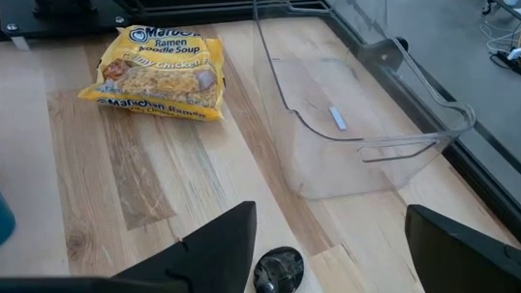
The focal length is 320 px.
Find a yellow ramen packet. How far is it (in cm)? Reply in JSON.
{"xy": [160, 71], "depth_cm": 32.6}
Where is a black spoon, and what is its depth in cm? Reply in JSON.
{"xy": [278, 271], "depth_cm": 26.2}
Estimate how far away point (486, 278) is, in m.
0.066
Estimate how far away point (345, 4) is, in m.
0.488
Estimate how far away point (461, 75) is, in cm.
231.0
